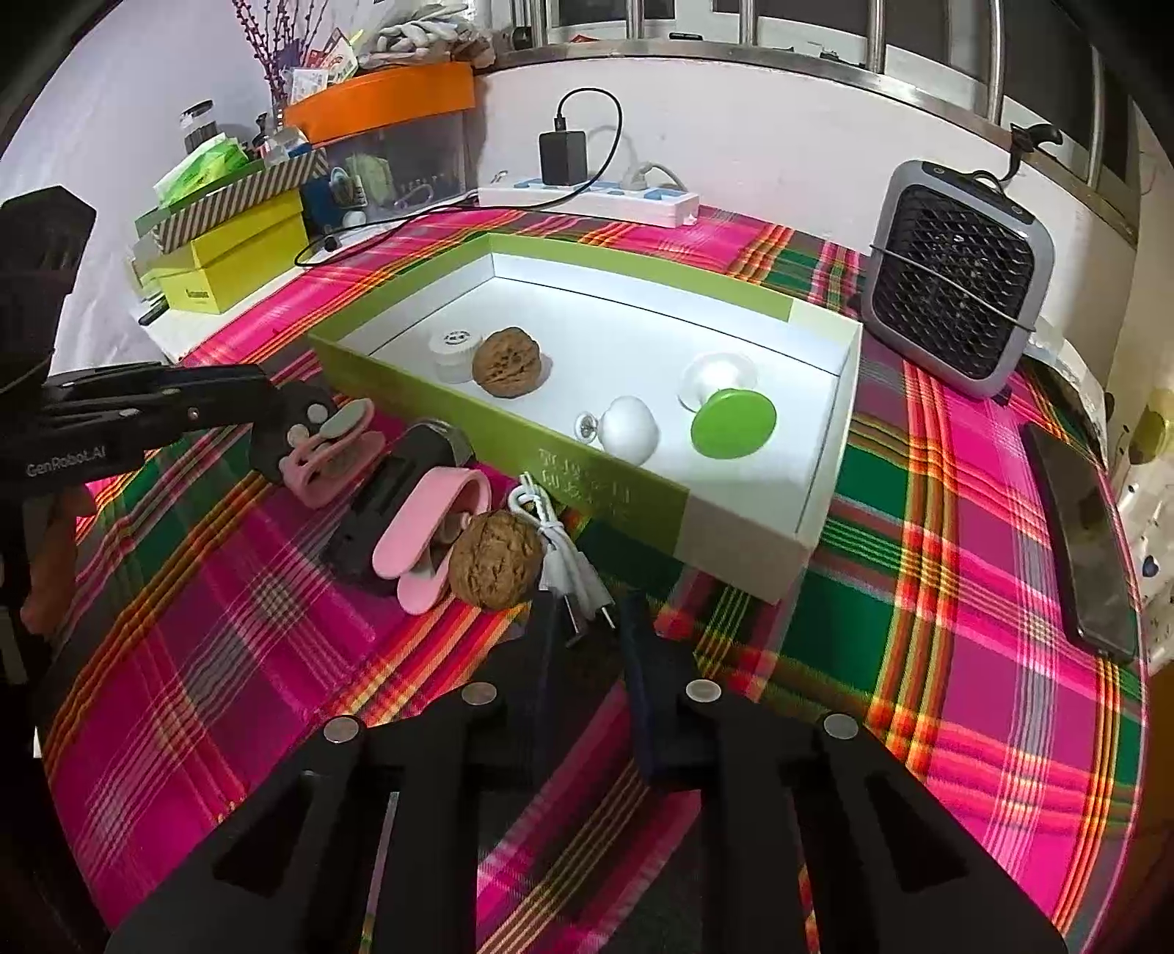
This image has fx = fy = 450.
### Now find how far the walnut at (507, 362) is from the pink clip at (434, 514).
approx 0.082 m

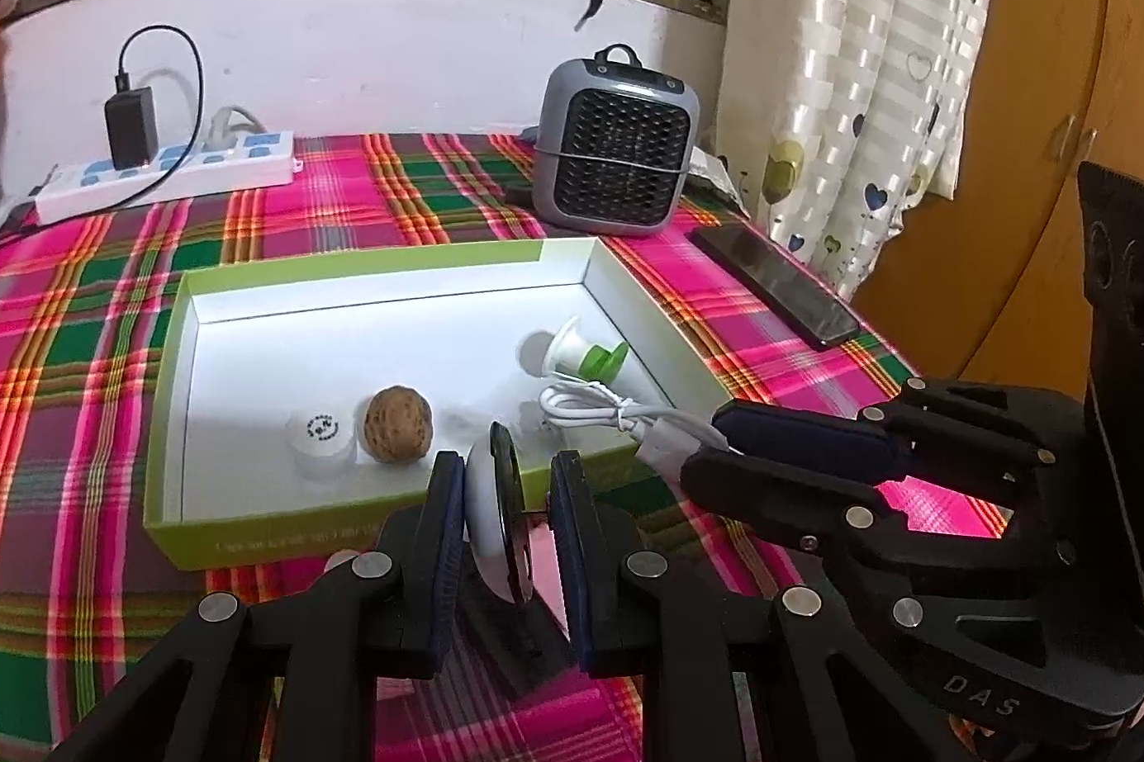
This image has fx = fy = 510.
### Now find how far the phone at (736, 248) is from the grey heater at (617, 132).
approx 0.152 m

